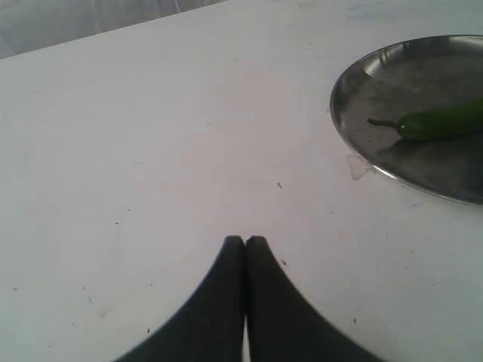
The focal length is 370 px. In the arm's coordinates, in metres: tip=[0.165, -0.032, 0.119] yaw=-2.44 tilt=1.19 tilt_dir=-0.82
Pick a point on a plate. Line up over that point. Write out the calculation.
Plate: pixel (355, 84)
Where the gripper would land: below the image
Offset right in the image ≈ 0.104 m
Offset up in the image ≈ 0.278 m
Image right, in the arm's axes = (cos(yaw), sin(yaw)) = (cos(-2.44), sin(-2.44)) = (-0.764, -0.645)
Image up, in the arm's axes = (-sin(yaw), cos(yaw)) = (0.645, -0.764)
Move = offset right × image right + offset up × image up = 0.104 × (-0.764, -0.645) + 0.278 × (0.645, -0.764) = (0.100, -0.279) m
New position = tip + move = (0.165, -0.032) + (0.100, -0.279) = (0.265, -0.311) m
Distance to move = √(0.100² + (-0.279)²) = 0.296 m
Already lined up (within 0.02 m)? 0.296 ≥ 0.02, so no
